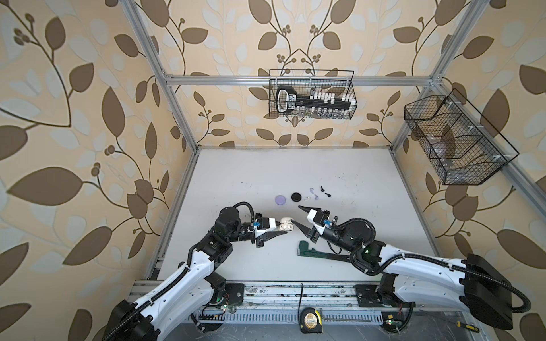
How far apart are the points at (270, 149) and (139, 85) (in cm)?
67.0
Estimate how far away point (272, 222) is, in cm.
60.2
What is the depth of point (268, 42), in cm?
83.1
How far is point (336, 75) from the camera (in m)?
0.924
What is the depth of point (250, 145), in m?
1.254
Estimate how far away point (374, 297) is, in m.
0.740
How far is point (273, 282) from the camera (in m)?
0.782
